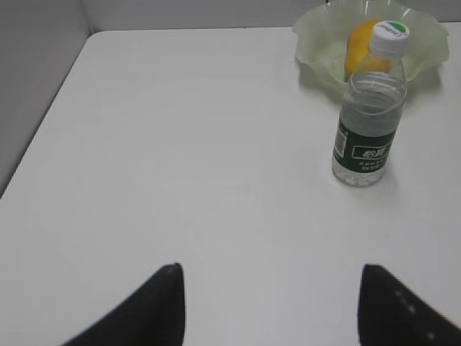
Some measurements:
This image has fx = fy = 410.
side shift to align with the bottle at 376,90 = Right: 9.7 centimetres.
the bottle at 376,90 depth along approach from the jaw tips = 26.8 centimetres.
